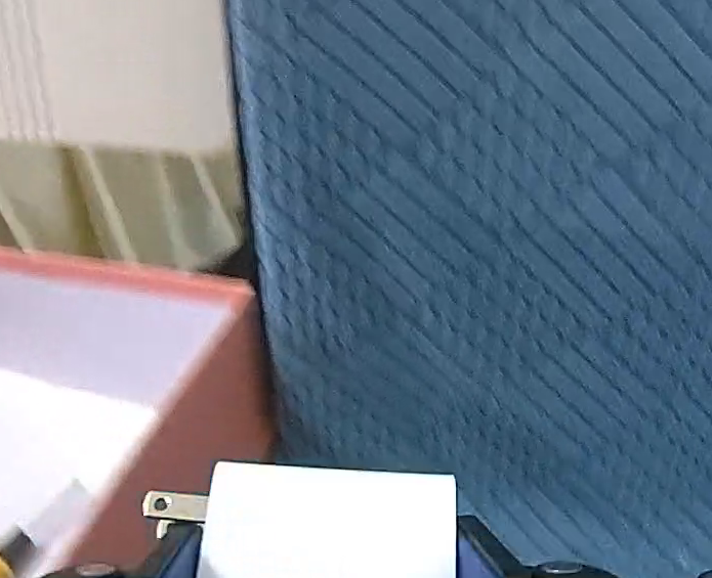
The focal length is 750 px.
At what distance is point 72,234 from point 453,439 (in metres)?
0.490

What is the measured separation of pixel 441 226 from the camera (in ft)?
1.082

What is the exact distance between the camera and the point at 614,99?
0.280m

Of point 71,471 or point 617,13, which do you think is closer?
point 617,13

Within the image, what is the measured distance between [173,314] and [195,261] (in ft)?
1.628

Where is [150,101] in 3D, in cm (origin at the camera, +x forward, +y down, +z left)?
(38.8, -10.2, 10.9)

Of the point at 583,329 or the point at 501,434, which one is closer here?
the point at 583,329

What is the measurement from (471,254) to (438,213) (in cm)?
2.5

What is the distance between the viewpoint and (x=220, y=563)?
0.125 meters

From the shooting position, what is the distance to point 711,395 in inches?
13.25

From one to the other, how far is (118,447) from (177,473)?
0.484 feet

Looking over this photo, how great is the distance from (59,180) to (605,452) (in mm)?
568

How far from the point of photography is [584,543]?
38.2 centimetres

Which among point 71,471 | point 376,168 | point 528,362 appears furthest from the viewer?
point 71,471

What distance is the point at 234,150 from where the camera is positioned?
0.384 m

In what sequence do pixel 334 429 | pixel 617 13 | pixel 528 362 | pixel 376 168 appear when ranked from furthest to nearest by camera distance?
pixel 334 429, pixel 528 362, pixel 376 168, pixel 617 13

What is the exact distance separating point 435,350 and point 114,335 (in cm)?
20.8

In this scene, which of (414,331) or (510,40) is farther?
(414,331)

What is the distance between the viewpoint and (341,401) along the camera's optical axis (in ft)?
1.286

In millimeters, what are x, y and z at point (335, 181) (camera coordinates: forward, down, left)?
(328, -47, 9)

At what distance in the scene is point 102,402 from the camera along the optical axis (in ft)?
1.629

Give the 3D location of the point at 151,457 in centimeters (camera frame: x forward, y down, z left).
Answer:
(31.6, 7.3, 8.9)

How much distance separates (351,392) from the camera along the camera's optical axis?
388mm
